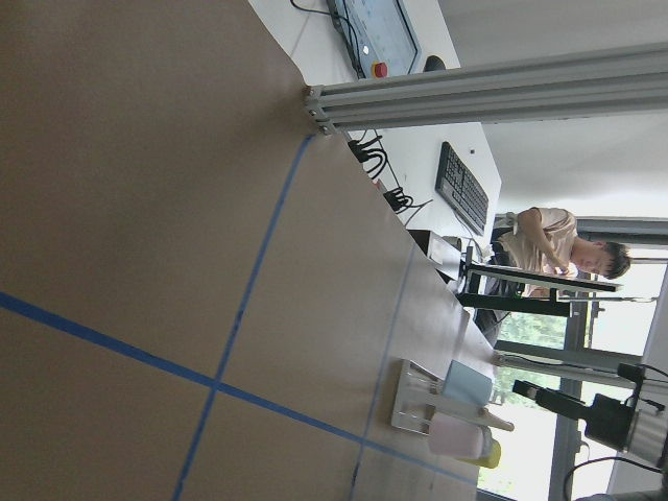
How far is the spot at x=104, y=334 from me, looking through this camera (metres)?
0.436 metres.

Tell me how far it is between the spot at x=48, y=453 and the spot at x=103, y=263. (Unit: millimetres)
163 millimetres.

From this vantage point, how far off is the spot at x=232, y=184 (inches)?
21.8 inches.

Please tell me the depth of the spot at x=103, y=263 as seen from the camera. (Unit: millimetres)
431 millimetres.

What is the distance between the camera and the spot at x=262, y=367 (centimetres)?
61.9 centimetres.

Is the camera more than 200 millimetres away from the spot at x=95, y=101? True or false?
True.

